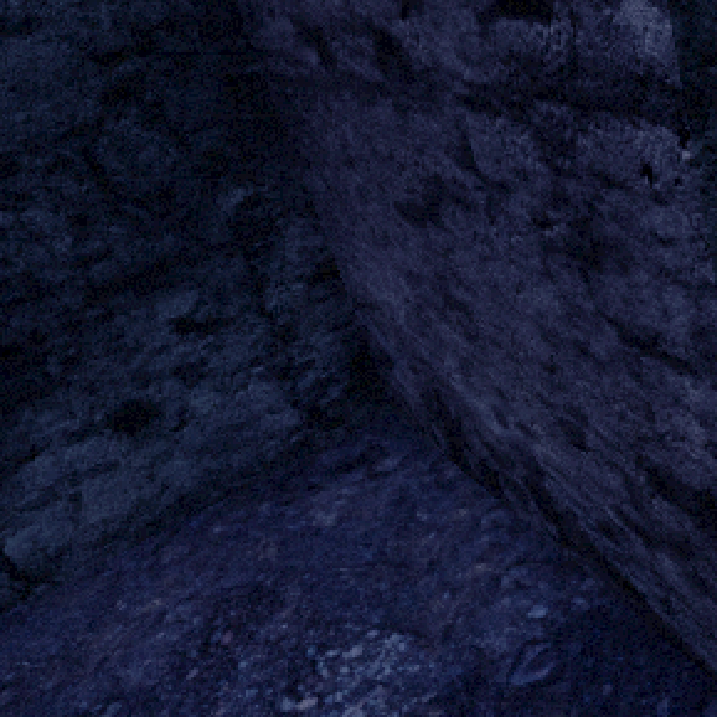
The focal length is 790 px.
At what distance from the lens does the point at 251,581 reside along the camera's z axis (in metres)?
3.27

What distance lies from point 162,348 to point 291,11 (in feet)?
5.10

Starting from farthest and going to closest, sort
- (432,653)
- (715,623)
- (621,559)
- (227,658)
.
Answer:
(227,658) → (432,653) → (621,559) → (715,623)

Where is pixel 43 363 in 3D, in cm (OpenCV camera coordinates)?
(-124, 1, 346)

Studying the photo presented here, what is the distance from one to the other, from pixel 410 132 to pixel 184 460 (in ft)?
6.79

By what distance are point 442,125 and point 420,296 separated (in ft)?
2.92

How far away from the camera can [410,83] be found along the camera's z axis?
2132 millimetres

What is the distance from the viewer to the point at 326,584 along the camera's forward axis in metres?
3.09

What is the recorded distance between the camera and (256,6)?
305cm

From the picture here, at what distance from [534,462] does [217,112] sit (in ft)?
6.43

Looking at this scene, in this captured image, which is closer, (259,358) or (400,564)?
(400,564)

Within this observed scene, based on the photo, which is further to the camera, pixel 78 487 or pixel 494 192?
pixel 78 487

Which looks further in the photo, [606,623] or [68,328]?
[68,328]

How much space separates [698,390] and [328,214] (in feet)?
7.20

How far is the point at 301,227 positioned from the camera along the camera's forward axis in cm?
364

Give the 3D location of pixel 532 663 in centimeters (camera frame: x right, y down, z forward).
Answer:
(54, 92, 241)

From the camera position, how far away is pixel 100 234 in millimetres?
3376

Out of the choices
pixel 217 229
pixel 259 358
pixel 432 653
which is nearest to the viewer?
pixel 432 653

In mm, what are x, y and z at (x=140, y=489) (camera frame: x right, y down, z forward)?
(-931, 569, 3749)

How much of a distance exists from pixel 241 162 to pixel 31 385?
124cm

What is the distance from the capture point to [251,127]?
3440 millimetres

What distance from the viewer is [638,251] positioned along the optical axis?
1527 mm

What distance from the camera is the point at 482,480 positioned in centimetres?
321
